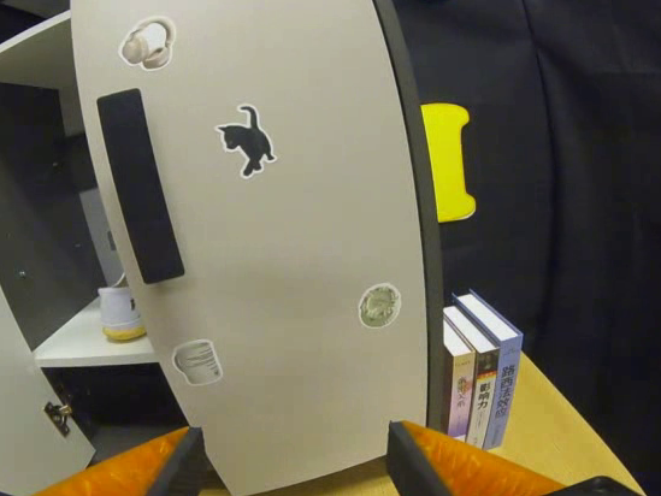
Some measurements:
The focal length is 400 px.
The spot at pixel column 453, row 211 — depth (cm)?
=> ~85.8 cm
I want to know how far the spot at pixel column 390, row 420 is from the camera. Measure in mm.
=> ~396 mm
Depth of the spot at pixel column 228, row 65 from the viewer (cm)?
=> ~25.9 cm
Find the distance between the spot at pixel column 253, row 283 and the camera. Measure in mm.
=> ~308 mm
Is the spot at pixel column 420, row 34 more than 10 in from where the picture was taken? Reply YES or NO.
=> YES
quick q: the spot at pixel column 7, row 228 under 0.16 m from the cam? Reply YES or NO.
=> NO
